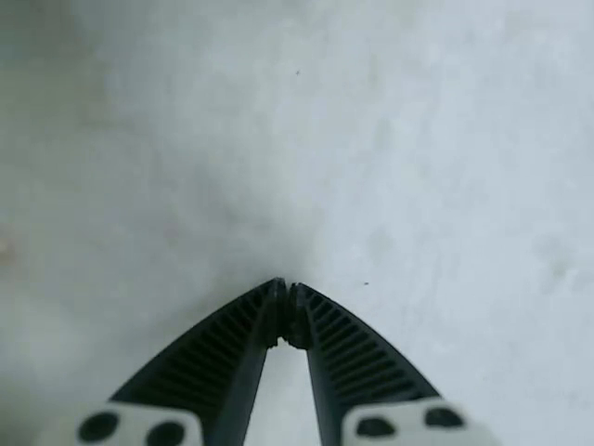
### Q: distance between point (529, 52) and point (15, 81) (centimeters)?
Around 14.9 cm

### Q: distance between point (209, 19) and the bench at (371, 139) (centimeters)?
Around 5.7 cm

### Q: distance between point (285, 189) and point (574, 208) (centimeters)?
Around 10.1 cm

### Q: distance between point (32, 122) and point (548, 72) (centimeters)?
Around 15.4 cm

